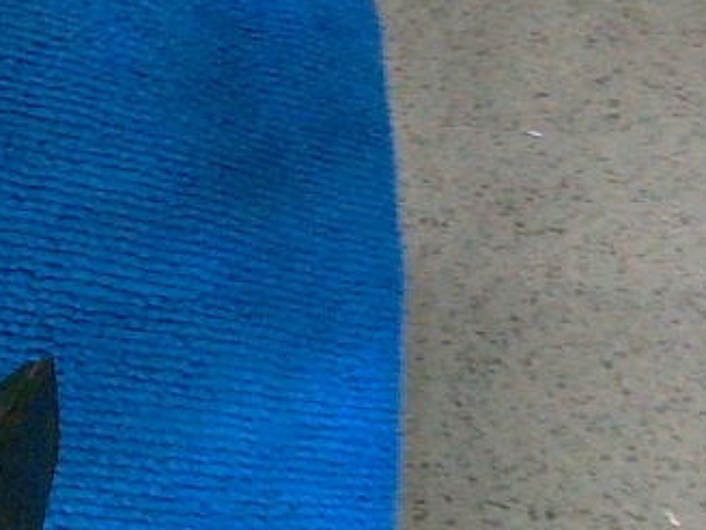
[INFO] lateral correction for the towel at x=128, y=136: Left 1.8 inches
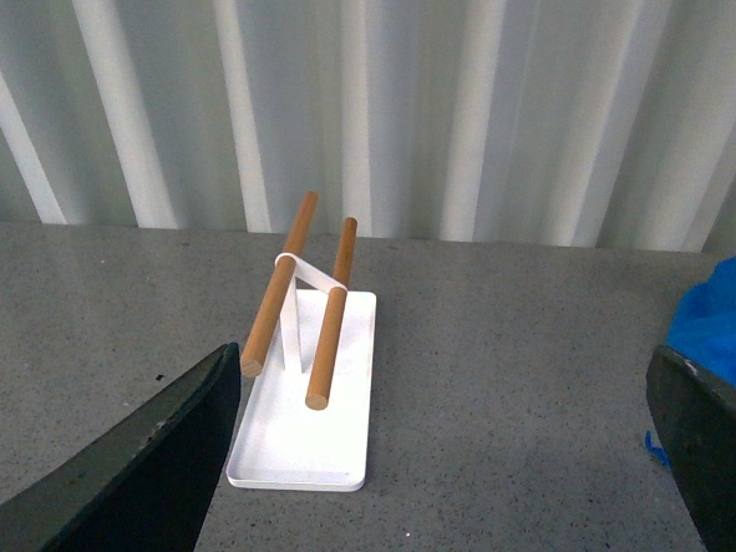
[INFO] lateral correction for the white tray at x=290, y=446: Left 3.7 inches
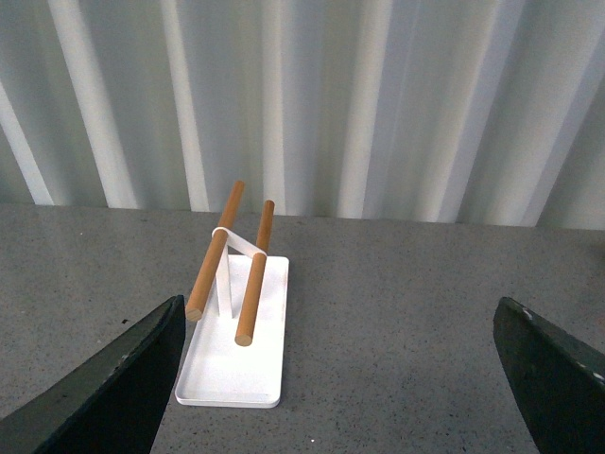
[INFO] lateral correction for the white tray at x=223, y=374: Left 3.7 inches
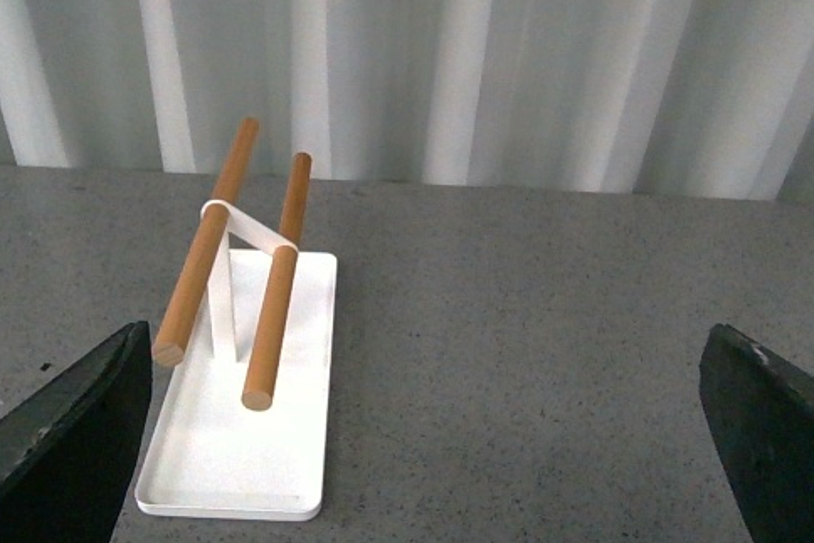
[INFO] lateral correction for the white tray at x=231, y=461: Left 3.5 inches
